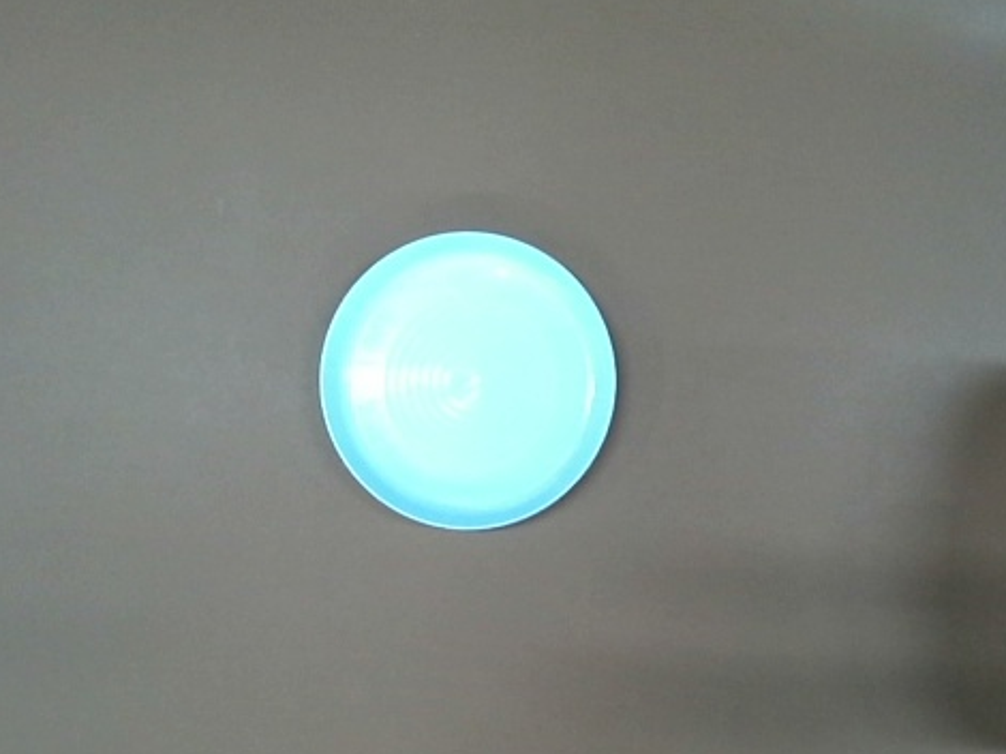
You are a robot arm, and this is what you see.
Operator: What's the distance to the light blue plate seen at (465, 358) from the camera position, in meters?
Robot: 0.527m
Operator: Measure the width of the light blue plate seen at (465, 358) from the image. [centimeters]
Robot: 18.6cm
